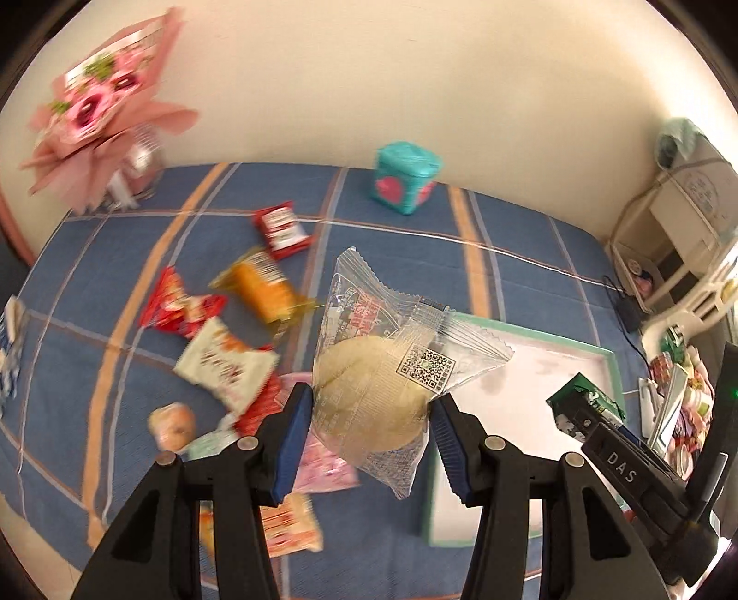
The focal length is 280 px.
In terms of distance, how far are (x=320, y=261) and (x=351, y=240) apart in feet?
0.177

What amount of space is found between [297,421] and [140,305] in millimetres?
316

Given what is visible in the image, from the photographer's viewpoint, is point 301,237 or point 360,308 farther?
point 301,237

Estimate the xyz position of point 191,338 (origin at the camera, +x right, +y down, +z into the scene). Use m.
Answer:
(-0.175, 0.021, 0.243)

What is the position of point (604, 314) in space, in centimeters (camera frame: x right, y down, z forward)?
(42.9, -0.6, 38.2)

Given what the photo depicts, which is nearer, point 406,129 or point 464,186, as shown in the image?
point 406,129

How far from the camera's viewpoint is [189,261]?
0.309 m

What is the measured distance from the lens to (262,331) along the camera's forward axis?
0.920ft

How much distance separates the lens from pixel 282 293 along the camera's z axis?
26.8cm

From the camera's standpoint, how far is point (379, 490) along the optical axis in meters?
0.219

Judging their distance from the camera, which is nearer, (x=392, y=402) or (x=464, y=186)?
(x=392, y=402)

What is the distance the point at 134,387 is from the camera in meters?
0.220

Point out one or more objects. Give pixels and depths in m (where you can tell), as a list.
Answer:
- teal box [404, 183]: 0.359 m
- white pack [226, 365]: 0.226 m
- biscuit pack [581, 385]: 0.160 m
- orange pack [263, 286]: 0.263 m
- pink bouquet [97, 106]
- small red pack [282, 226]: 0.325 m

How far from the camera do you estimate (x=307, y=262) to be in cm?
33.1

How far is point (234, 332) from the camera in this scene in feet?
0.901

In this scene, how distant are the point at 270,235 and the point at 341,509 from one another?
0.995ft

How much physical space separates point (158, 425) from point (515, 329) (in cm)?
37.9

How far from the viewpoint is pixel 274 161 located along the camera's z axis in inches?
18.55
